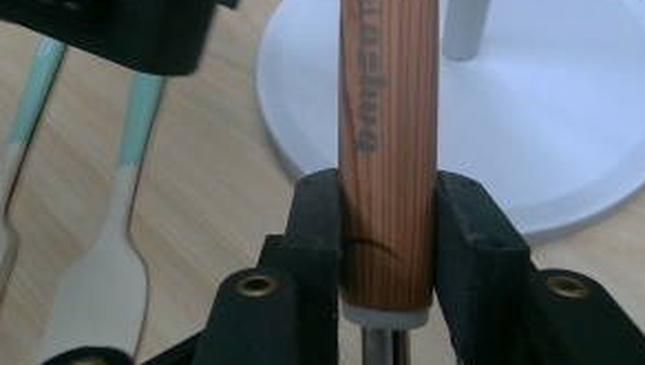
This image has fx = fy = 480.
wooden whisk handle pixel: (387, 80)
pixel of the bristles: Not in this picture
